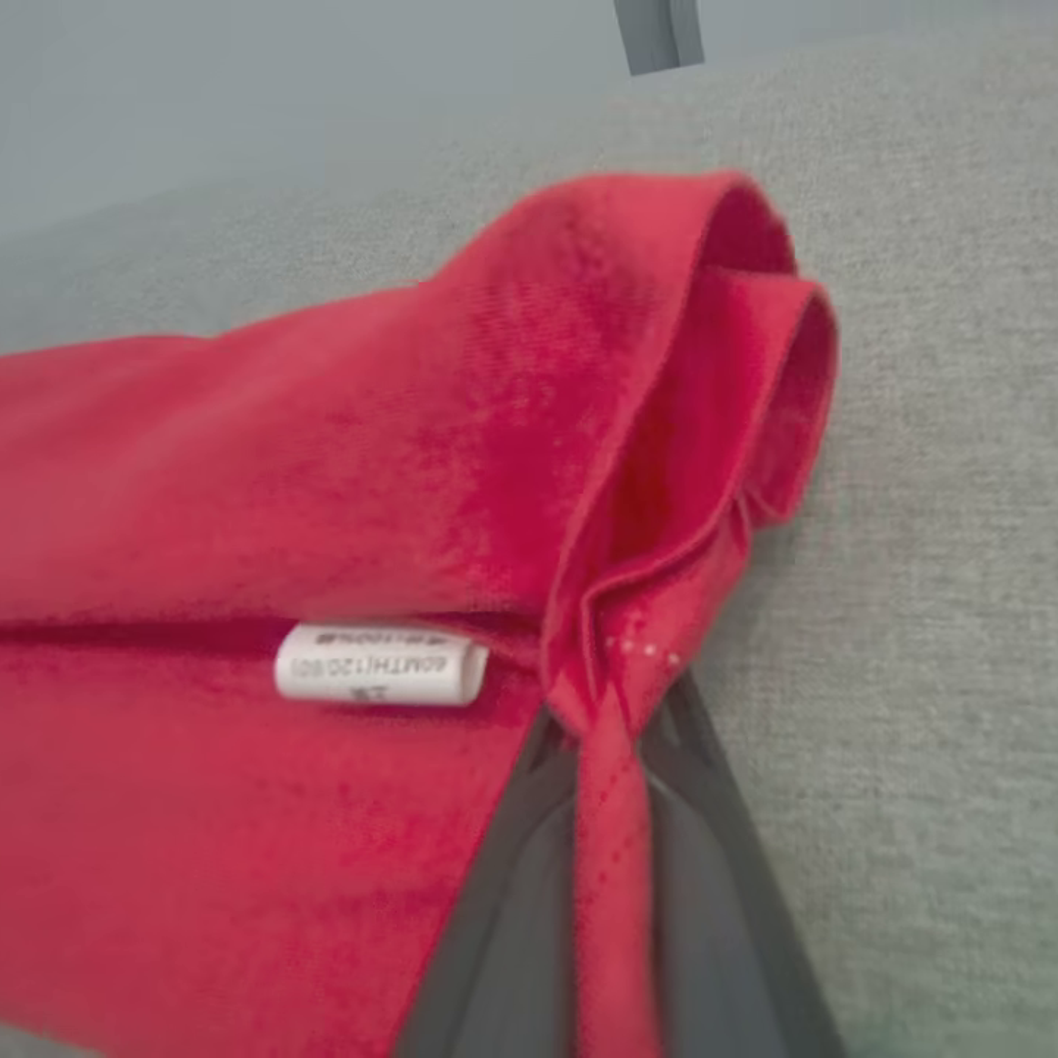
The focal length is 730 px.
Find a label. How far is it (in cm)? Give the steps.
Position in the image: (379, 666)
Endpoints: (275, 661), (485, 667)
Size in the image = √((485 - 275)² + (667 - 661)²) = 210 px
Real size ≈ 2.9 cm
Distance = focal length · real size / size in the image = 730 · 2.9 / 210 = 10.1 cm
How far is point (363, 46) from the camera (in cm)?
55.4
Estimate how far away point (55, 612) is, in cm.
12.0
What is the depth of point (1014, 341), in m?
0.12
